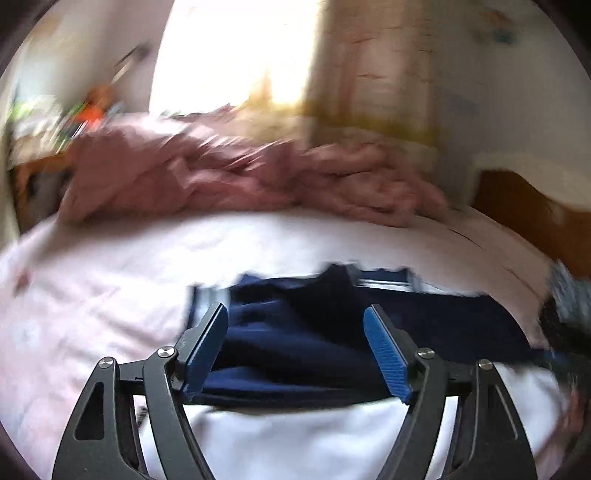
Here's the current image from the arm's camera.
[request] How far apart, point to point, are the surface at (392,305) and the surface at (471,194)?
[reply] roughly 1407 millimetres
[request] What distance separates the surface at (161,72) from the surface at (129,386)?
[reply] roughly 1696 millimetres
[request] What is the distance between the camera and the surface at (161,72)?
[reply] roughly 956 millimetres
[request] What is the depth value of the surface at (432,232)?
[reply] roughly 715 millimetres
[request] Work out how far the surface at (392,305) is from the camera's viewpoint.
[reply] roughly 315 millimetres
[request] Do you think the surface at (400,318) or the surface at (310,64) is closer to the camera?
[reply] the surface at (400,318)
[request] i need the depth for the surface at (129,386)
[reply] roughly 53 millimetres
